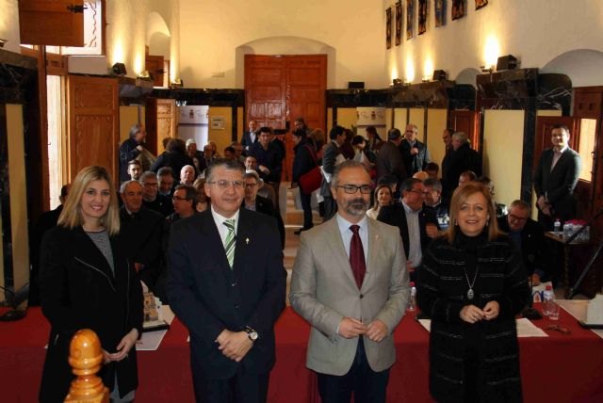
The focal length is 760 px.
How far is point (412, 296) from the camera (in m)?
4.74
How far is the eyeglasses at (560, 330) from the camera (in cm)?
436.7
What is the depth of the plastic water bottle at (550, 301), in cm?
474.8
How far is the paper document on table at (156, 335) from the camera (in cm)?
414.8
